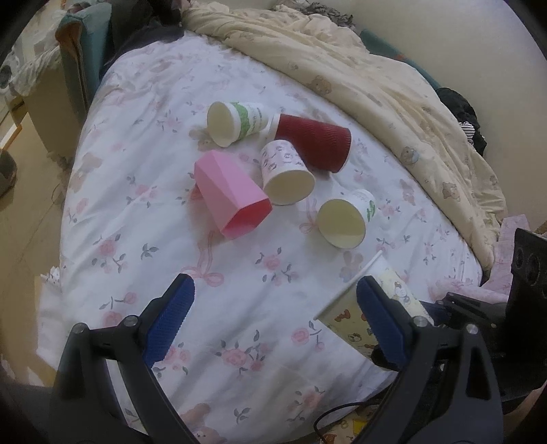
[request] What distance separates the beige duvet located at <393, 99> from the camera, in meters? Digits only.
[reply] 0.54
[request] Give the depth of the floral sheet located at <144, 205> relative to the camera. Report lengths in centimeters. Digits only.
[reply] 22
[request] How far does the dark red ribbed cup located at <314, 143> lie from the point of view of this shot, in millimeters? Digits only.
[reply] 303
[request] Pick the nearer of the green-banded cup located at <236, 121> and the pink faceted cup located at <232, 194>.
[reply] pink faceted cup
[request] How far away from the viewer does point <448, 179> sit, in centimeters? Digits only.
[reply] 42
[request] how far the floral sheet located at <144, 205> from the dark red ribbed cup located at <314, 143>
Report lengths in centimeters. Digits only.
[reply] 25
